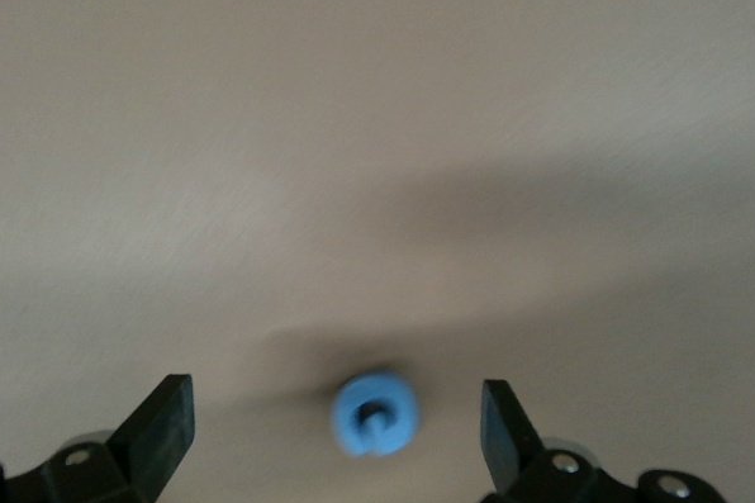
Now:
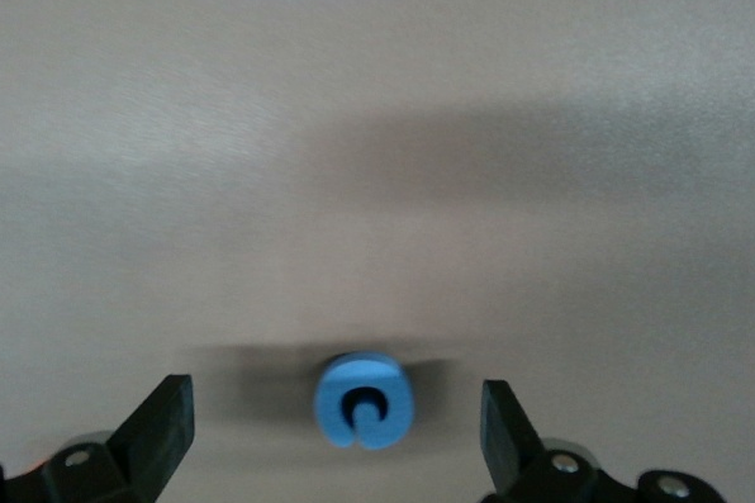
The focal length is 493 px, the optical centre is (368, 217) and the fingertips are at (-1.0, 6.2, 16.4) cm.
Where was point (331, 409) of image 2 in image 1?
[345, 422]
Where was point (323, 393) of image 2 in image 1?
[338, 407]
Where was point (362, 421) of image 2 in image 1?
[373, 430]
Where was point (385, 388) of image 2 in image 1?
[395, 400]
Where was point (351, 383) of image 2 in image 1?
[364, 397]
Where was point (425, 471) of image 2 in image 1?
[433, 473]
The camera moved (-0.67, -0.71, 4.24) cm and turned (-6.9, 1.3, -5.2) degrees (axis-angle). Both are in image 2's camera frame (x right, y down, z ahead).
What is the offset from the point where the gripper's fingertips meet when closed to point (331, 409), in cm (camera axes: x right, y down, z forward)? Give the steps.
Same point in image 1: (345, 422)
Lens distortion: small
Corrected for the turn = (345, 422) rotated by (6.9, -1.3, 5.2) degrees = (320, 352)
Disparity in y = 352 − 409 = -57 px
Pixels from centre = 352 − 217 = 135 px
Depth = (focal length × move down − pixels from centre × move ahead) / disparity = (493 × (-0.71) − 135 × 4.24) / (-57) = (-350.03 − 572.4) / (-57) = -922.43 / (-57) = 16.2 cm
Right of the camera = (x − centre x) × depth / focal length = (331 − 368) × 16.2 / 493 = -1.2 cm
Down from the camera = (y − centre y) × depth / focal length = (409 − 217) × 16.2 / 493 = 6.3 cm
Offset = (right, down, depth) − fingertips = (-1.2, 6.3, 16.2) − (-1.0, 6.2, 16.4) = (-0.2, 0.1, -0.2) cm
Would the fingertips close on that exact spot? yes
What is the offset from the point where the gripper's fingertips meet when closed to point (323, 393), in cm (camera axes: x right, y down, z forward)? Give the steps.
Same point in image 1: (338, 407)
Lens distortion: small
Corrected for the turn = (338, 407) rotated by (6.9, -1.3, 5.2) degrees = (314, 338)
Disparity in y = 338 − 393 = -55 px
Pixels from centre = 338 − 217 = 121 px
Depth = (focal length × move down − pixels from centre × move ahead) / disparity = (493 × (-0.71) − 121 × 4.24) / (-55) = (-350.03 − 513.04) / (-55) = -863.07 / (-55) = 15.7 cm
Right of the camera = (x − centre x) × depth / focal length = (323 − 368) × 15.7 / 493 = -1.4 cm
Down from the camera = (y − centre y) × depth / focal length = (393 − 217) × 15.7 / 493 = 5.6 cm
Offset = (right, down, depth) − fingertips = (-1.4, 5.6, 15.7) − (-1.0, 6.2, 16.4) = (-0.4, -0.6, -0.7) cm
Would the fingertips close on that exact spot? yes
